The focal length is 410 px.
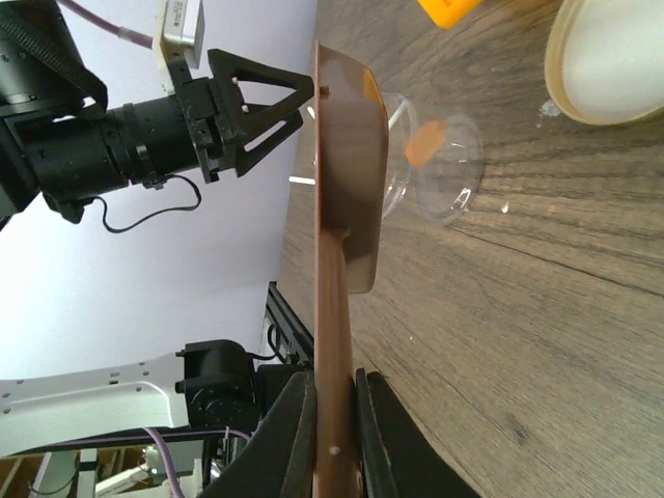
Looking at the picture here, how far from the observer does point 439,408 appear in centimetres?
27.2

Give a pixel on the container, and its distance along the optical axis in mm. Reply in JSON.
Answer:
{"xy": [453, 171], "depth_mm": 278}

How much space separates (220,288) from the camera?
0.739m

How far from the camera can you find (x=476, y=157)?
25.8cm

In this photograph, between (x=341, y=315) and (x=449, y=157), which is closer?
(x=341, y=315)

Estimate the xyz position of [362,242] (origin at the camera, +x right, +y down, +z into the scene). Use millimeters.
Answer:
(11, -2, 142)

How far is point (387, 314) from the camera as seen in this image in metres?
0.348

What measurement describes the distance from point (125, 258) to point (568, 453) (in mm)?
668

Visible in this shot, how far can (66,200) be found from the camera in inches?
11.56

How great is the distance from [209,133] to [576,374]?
255mm

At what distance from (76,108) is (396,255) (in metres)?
0.260

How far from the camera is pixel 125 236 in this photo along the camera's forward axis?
662mm

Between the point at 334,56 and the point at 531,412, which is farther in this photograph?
the point at 531,412

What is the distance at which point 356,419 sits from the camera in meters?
0.080

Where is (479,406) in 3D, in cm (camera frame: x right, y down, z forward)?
(8.9, 9.3, 23.8)

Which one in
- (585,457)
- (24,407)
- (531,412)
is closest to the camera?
(585,457)

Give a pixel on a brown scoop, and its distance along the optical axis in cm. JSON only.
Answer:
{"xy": [338, 197], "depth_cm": 13.1}

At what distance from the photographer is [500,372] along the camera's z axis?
225mm
